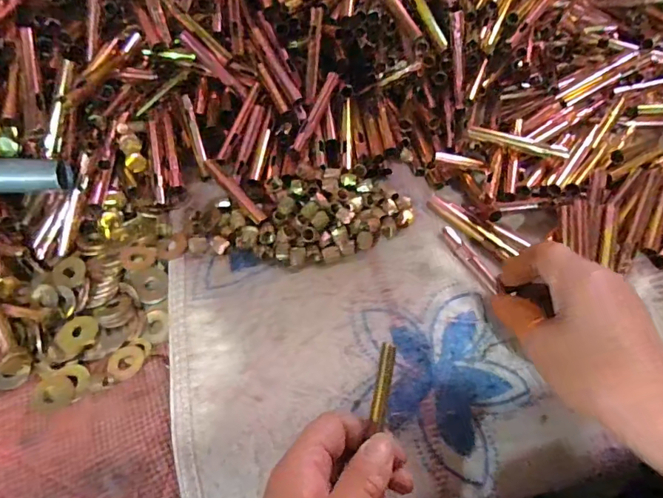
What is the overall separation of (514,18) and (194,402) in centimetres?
41.2

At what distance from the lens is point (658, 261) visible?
33.8 cm

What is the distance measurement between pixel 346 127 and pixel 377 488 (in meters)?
0.286

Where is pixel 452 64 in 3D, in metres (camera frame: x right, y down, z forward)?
(0.111, -0.168, 0.417)

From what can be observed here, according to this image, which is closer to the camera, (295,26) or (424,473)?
(424,473)

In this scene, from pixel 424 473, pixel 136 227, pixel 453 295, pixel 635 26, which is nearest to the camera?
pixel 424 473

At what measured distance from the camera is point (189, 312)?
0.317 meters

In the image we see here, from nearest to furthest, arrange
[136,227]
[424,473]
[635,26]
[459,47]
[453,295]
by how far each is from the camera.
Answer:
[424,473]
[453,295]
[136,227]
[459,47]
[635,26]

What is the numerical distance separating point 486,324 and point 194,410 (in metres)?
0.195

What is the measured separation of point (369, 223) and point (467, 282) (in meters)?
0.084

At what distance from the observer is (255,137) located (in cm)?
39.5

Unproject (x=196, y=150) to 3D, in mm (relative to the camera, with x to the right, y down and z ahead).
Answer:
(-117, -85, 398)

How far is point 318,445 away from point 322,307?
0.347ft

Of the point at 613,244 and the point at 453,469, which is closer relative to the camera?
the point at 453,469

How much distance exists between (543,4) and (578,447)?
378 millimetres

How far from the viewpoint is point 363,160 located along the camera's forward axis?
386 mm

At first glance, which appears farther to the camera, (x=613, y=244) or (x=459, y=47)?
(x=459, y=47)

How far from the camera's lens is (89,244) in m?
0.361

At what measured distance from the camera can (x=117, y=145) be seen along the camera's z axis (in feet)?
1.254

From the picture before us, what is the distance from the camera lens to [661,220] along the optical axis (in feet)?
1.102

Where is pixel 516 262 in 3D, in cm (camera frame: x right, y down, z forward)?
(11.9, 0.9, 29.2)

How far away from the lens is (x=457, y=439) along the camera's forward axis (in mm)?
282

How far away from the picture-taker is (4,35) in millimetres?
366
